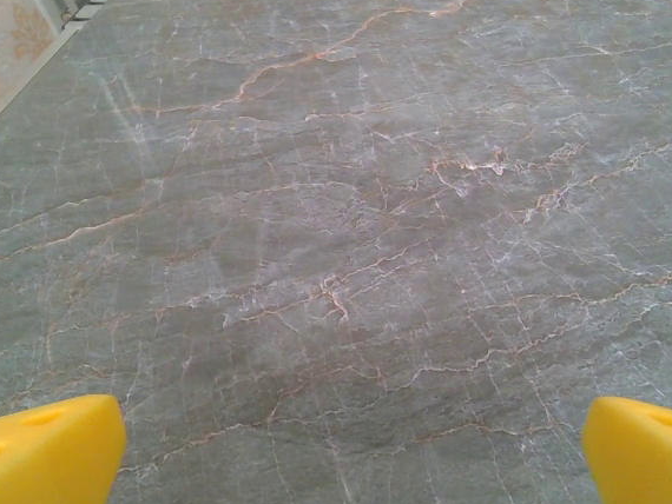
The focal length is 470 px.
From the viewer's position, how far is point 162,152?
0.854 ft

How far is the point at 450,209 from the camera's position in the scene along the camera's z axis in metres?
0.219

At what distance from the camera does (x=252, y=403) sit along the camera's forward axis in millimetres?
170

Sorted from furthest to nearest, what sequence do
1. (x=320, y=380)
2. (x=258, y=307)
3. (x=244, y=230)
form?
(x=244, y=230)
(x=258, y=307)
(x=320, y=380)

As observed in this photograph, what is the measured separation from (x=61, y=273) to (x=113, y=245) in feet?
0.082

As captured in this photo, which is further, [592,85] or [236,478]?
[592,85]

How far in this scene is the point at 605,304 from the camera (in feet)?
0.599

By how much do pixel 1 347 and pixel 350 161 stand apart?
0.177 m

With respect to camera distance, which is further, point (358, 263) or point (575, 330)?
point (358, 263)

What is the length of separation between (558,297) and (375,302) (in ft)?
0.244

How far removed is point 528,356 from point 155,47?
0.318 m

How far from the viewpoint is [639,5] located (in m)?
0.323

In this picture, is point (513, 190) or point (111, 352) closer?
point (111, 352)

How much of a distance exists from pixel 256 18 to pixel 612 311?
31.3cm

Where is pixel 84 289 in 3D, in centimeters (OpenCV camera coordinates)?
(-11.1, 1.6, 20.7)

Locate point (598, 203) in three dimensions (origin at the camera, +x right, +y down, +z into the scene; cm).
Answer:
(12.4, -2.3, 21.4)

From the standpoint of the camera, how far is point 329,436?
16.1cm

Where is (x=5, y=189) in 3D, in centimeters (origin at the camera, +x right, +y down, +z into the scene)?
(-17.8, -3.4, 25.1)

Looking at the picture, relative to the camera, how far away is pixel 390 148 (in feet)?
0.813

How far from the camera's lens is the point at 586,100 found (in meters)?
0.261

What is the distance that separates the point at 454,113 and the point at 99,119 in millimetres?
213

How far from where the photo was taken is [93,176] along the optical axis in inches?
9.95

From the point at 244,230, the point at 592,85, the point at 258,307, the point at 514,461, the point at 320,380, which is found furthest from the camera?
the point at 592,85
